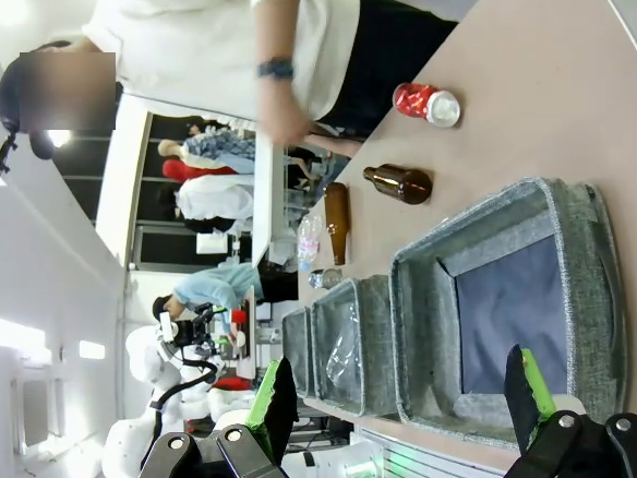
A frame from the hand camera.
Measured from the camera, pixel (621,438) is 6.4 cm away.
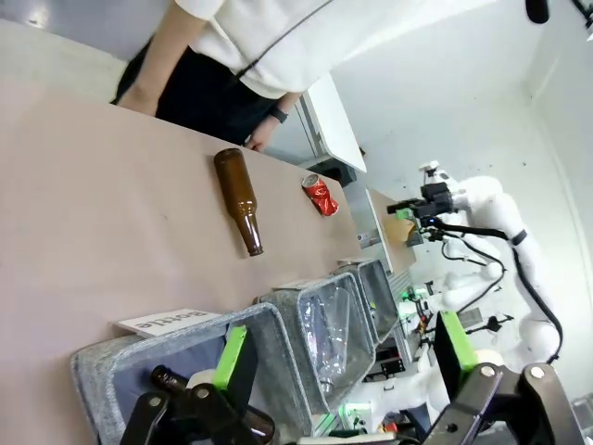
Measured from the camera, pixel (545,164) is 288.1 cm away.
